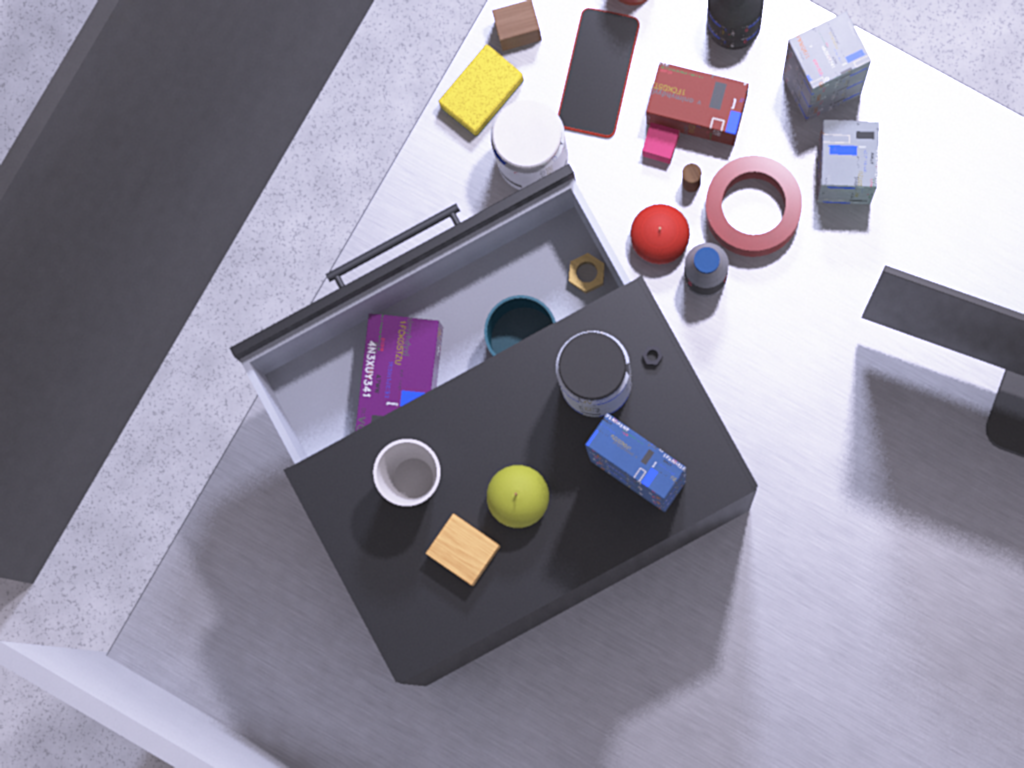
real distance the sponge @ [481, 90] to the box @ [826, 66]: 0.43 meters
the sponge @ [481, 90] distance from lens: 3.47 meters
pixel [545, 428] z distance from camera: 3.12 meters
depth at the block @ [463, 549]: 3.09 meters
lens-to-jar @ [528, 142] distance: 3.34 meters
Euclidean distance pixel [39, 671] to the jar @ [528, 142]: 0.86 meters
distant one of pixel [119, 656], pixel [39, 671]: pixel [119, 656]
